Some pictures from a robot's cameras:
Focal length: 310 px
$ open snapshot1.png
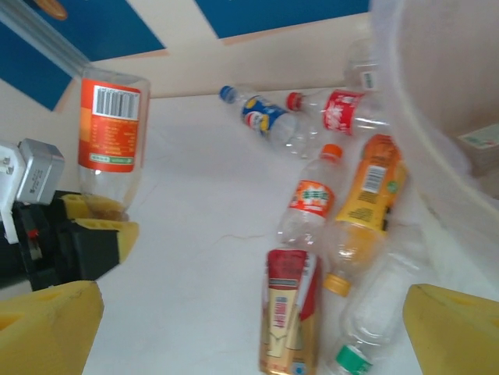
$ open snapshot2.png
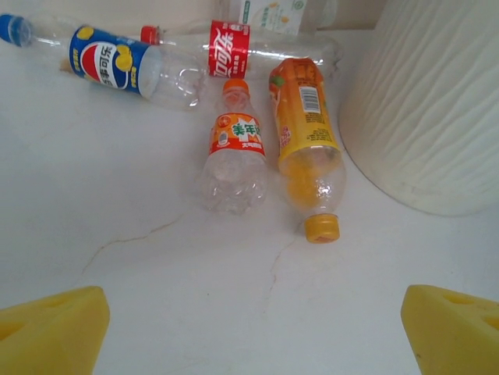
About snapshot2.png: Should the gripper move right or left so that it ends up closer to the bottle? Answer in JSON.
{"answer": "left"}
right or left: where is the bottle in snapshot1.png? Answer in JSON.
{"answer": "left"}
